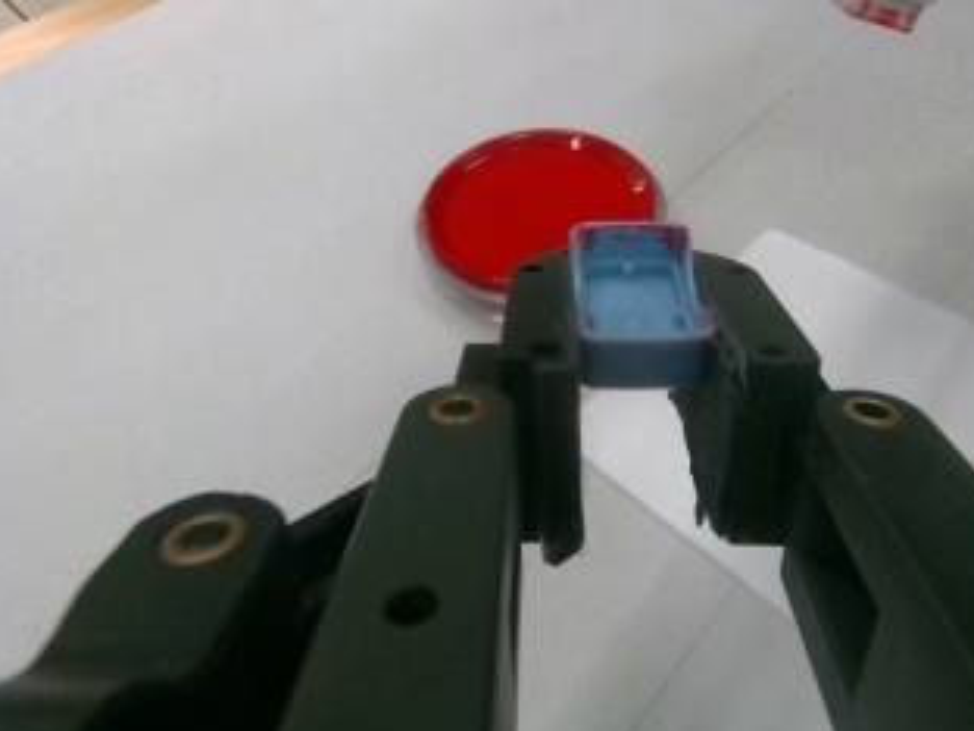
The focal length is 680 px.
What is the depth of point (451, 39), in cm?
30.9
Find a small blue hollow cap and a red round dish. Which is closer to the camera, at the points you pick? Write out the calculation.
Small blue hollow cap: pixel (619, 354), depth ≈ 7.5 cm
Red round dish: pixel (541, 179), depth ≈ 22.8 cm
Compare the depths: 7.5 < 22.8
Answer: small blue hollow cap
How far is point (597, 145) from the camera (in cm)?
23.3
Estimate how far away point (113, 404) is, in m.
0.198
